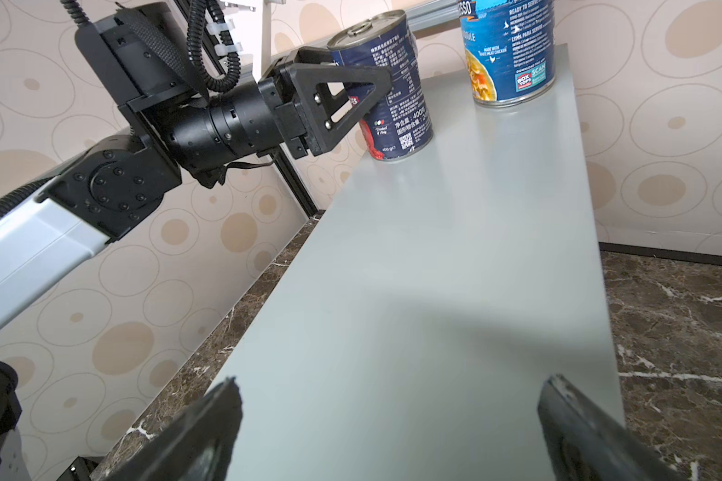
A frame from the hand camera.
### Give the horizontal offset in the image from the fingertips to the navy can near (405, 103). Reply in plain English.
My estimate is 15 mm to the right.

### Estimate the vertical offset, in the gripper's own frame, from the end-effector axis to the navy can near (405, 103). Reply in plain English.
Estimate: 49 mm up.

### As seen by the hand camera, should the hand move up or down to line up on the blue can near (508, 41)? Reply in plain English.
That's a move up.

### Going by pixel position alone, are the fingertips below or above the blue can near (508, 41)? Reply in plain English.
The fingertips appear below the blue can near (508, 41) in the photo.

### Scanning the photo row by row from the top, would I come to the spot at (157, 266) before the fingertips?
Yes.

